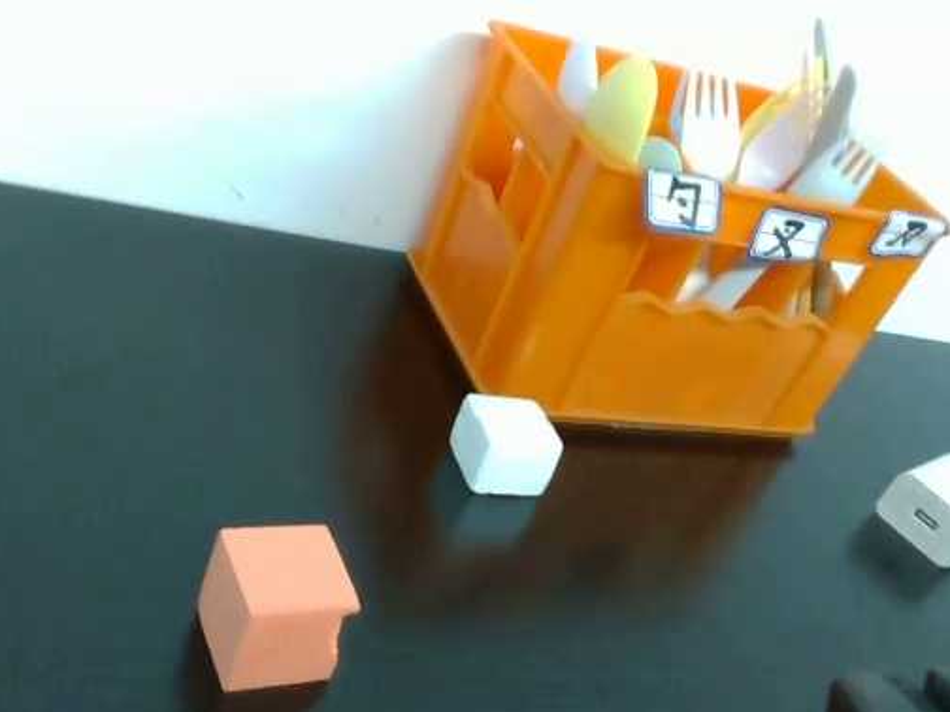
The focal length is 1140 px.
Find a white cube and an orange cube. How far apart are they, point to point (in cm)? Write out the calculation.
White cube: pixel (506, 443), depth: about 47.9 cm
Orange cube: pixel (276, 598), depth: about 34.5 cm
Offset in the image plane: about 8.9 cm
Depth offset = 47.9 - 34.5 = 13.4 cm
Straight-line distance = sqrt(offset in the image plane^2 + depth offset^2) = sqrt(8.9^2 + 13.4^2) = 16.1 cm
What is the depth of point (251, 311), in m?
0.53
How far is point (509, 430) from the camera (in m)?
0.48
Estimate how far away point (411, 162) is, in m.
0.60
